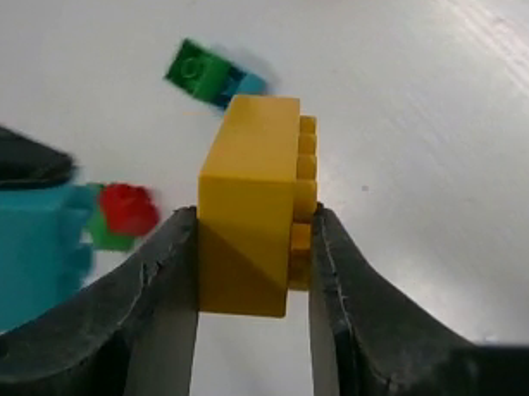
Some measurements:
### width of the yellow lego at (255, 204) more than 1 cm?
Yes.

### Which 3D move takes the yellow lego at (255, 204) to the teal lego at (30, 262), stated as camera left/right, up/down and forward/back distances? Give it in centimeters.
5.1 to the left / 1.5 down / 1.5 forward

